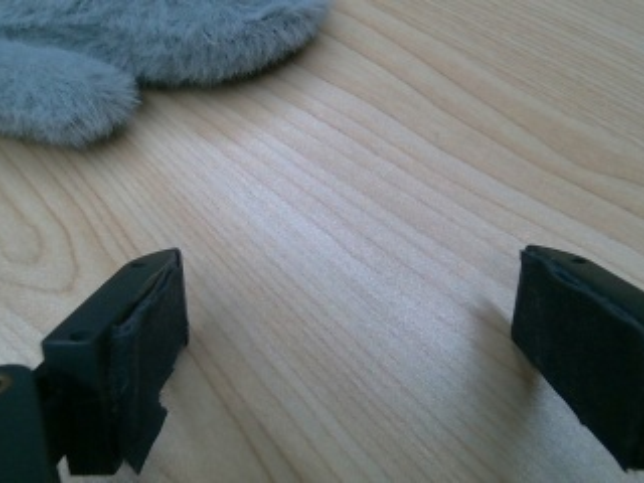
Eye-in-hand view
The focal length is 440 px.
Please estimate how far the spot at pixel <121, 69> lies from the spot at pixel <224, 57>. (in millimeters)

Best guess: 32 mm.

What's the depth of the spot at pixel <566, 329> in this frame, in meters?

It's roughly 0.076 m from the lens.

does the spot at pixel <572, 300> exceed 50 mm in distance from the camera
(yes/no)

yes

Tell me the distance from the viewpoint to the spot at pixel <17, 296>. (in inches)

It's about 4.1 in away.

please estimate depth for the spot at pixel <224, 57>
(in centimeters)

13.4 cm or so.

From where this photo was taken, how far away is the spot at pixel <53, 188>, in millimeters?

Looks like 121 mm.

